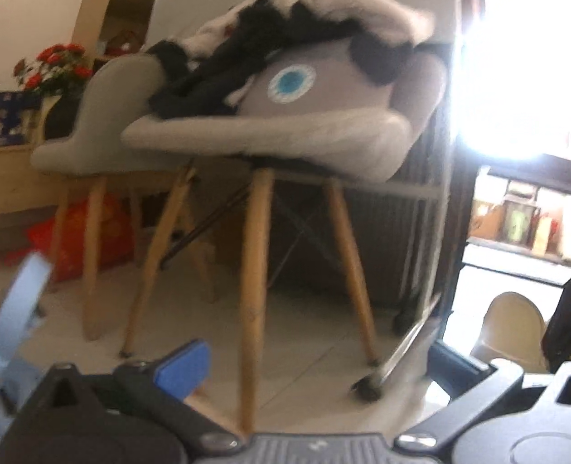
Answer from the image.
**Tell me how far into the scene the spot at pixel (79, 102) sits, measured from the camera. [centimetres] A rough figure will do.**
Around 57 cm

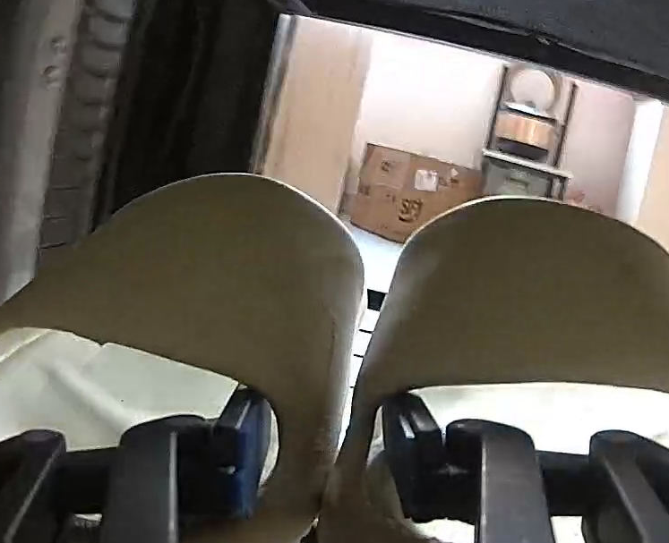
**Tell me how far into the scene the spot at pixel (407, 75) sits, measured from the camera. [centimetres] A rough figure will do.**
Around 274 cm

